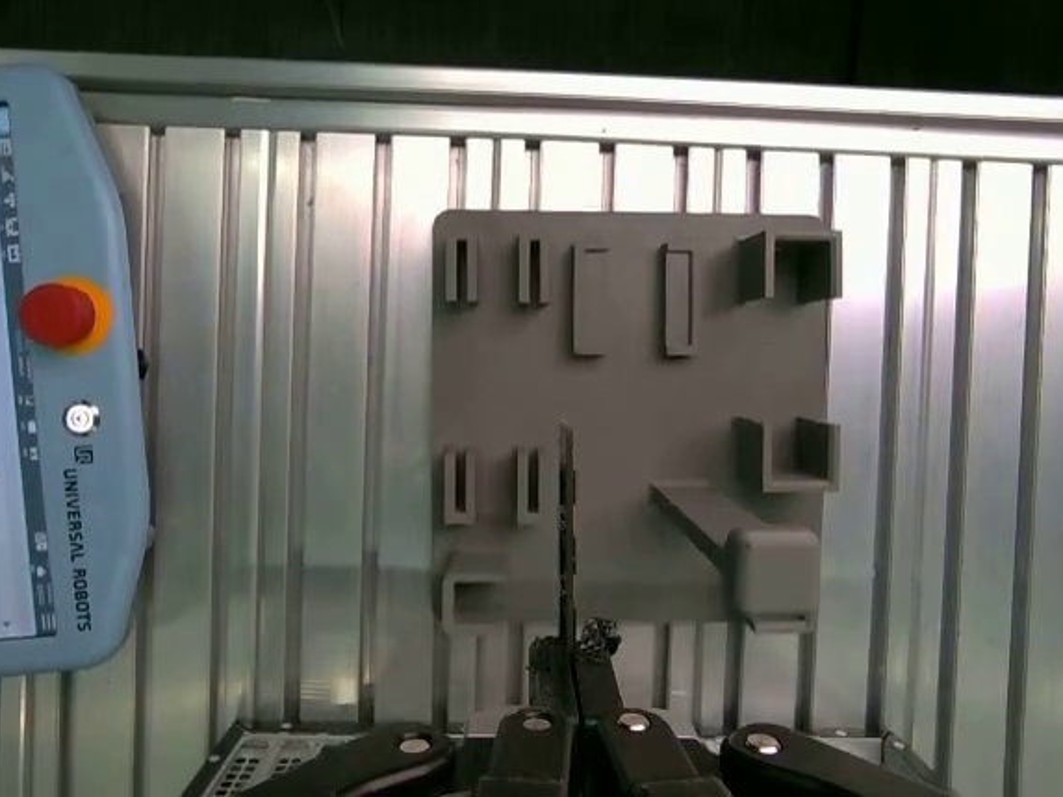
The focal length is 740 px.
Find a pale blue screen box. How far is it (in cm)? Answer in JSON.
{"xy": [23, 466], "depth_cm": 35.1}
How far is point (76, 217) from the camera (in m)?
0.34
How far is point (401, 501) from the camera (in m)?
0.39
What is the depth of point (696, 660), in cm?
39.5
